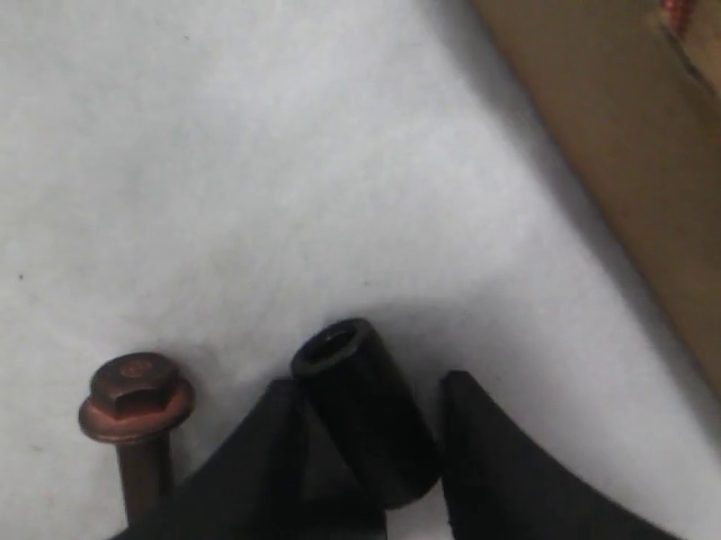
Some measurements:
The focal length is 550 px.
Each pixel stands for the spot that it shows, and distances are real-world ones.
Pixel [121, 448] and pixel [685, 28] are 14 centimetres apart.
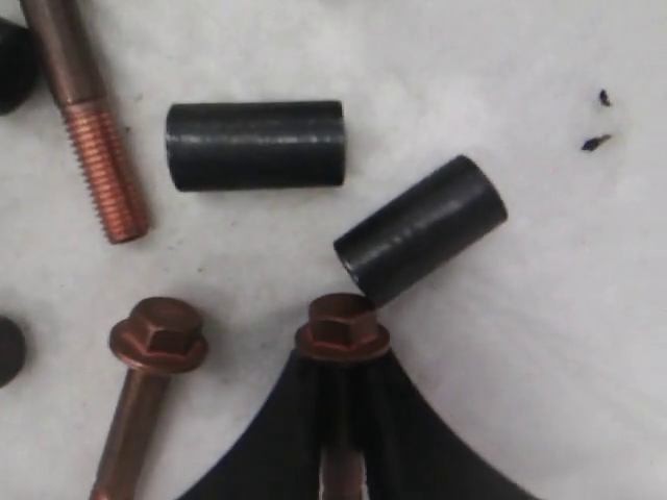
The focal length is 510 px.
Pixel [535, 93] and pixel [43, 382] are 13 centimetres apart.
